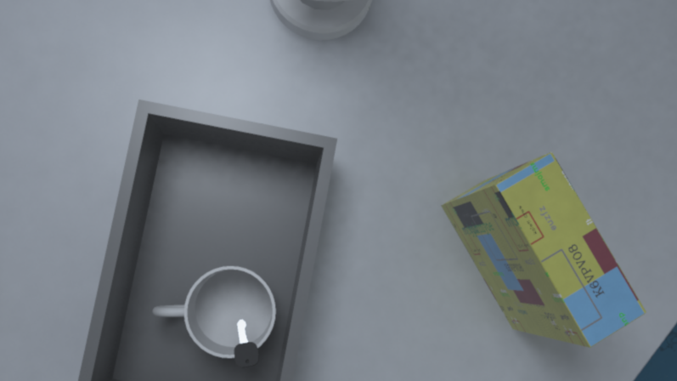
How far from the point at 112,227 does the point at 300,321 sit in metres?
0.203

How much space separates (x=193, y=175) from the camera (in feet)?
2.877

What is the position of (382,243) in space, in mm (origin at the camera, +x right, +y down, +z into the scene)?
(51, 61, 891)

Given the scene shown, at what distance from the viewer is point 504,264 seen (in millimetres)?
785

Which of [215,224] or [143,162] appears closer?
[143,162]

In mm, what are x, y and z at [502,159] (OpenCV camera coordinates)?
(192, -36, 914)

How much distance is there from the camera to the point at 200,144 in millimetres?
881

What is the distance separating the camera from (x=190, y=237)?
87.0 centimetres

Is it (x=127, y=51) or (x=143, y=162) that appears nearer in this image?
(x=143, y=162)

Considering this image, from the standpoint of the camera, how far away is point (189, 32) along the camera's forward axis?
89.6cm

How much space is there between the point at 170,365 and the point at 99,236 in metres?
0.163

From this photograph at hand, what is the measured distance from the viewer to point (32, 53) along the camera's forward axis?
34.57 inches

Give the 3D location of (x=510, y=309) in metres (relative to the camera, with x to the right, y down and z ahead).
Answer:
(0.189, 0.130, 0.854)

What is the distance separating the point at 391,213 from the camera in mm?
896

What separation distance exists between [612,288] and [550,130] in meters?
0.285

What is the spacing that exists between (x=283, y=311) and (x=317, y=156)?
0.587 feet

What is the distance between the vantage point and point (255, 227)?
0.877 m

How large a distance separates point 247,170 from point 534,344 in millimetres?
385

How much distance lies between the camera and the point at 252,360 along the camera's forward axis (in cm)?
77.1

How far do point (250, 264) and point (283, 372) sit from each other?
0.528 ft
